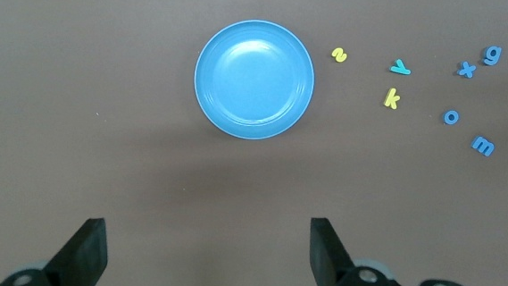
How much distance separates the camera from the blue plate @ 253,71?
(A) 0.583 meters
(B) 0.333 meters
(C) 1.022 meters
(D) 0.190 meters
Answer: A
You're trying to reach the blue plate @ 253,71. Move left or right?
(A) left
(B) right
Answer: B
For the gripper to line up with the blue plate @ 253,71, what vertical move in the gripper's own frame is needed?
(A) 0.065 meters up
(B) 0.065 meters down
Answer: A
